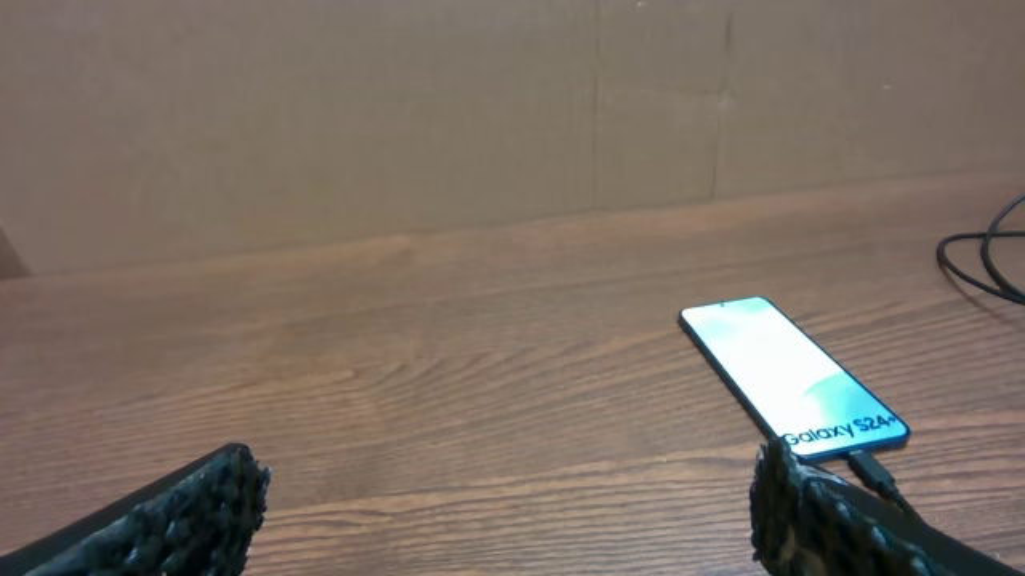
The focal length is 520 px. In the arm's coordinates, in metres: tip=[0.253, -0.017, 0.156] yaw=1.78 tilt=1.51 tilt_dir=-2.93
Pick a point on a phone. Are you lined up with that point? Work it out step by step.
Phone: pixel (806, 400)
Spot straight below the gripper: below the image
Gap right in the image ~ 0.173 m
Gap up in the image ~ 0.180 m
Image right, in the arm's axes = (cos(yaw), sin(yaw)) = (cos(1.78), sin(1.78)) = (-0.208, 0.978)
Image up, in the arm's axes = (-sin(yaw), cos(yaw)) = (-0.978, -0.208)
Move = gap right * image right + gap up * image up = 0.173 * (-0.208, 0.978) + 0.180 * (-0.978, -0.208) = (-0.212, 0.132) m
Target = tip + move = (0.253, -0.017) + (-0.212, 0.132) = (0.041, 0.115) m
Distance to move = sqrt((-0.212)**2 + 0.132**2) = 0.250 m
Lined up (within 0.02 m)? 0.250 >= 0.02, so no
